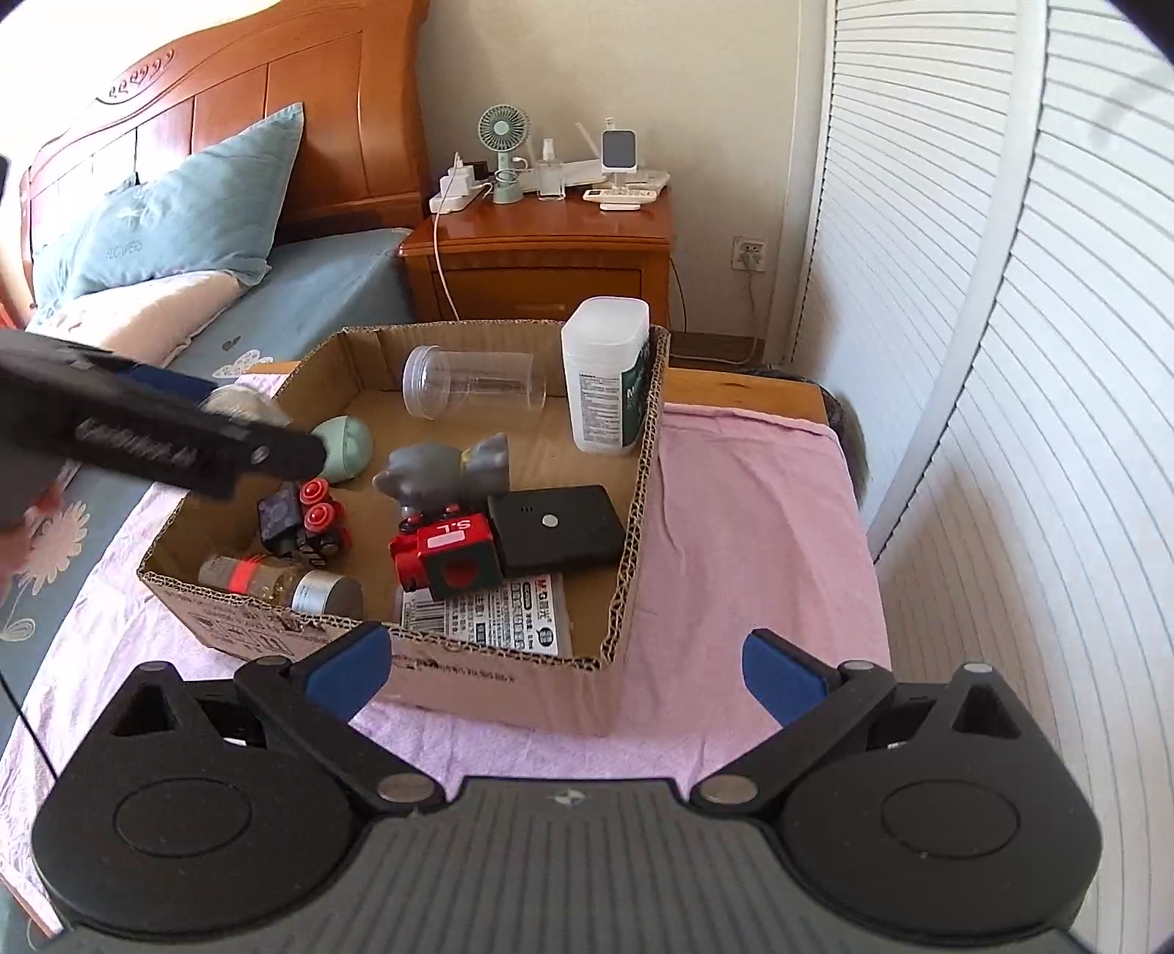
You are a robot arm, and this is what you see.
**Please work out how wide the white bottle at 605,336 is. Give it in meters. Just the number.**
0.049

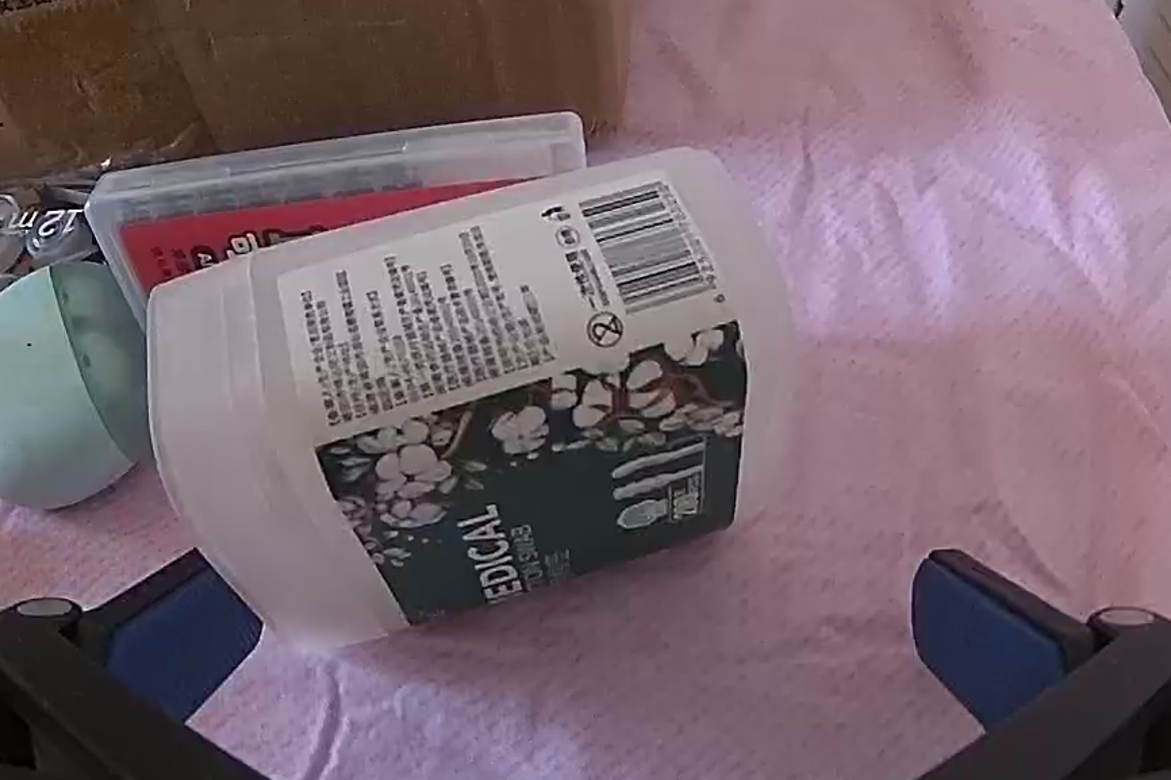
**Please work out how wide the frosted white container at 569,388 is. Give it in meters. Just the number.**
0.083

